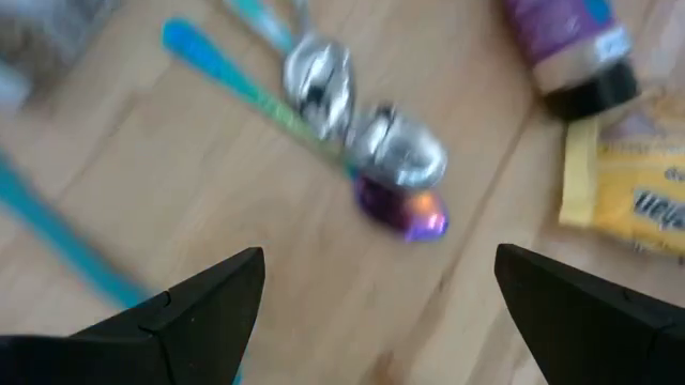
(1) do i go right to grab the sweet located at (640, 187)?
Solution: yes
